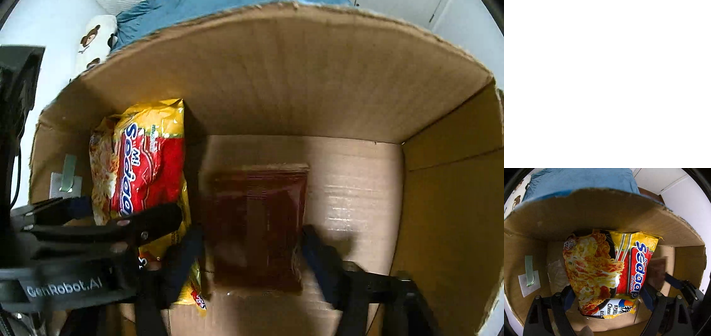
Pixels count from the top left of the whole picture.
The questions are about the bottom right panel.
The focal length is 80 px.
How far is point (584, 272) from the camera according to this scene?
0.074m

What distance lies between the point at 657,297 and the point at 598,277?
6.8 centimetres

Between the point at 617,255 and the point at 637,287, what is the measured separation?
4.4cm

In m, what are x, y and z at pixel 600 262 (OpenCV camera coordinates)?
(-0.007, 0.007, 0.073)

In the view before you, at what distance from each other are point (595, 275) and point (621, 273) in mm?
25

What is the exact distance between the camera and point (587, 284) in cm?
7.5

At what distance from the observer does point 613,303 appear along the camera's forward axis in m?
0.076

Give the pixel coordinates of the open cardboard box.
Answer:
(594, 217)

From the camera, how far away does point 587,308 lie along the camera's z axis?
2.89 inches

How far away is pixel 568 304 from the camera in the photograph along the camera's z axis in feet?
0.216

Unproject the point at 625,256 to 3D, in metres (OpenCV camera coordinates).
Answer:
(0.016, 0.001, 0.074)

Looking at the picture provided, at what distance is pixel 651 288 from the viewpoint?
78 millimetres

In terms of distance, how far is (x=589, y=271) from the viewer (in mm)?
74

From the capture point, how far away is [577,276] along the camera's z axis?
0.241 ft
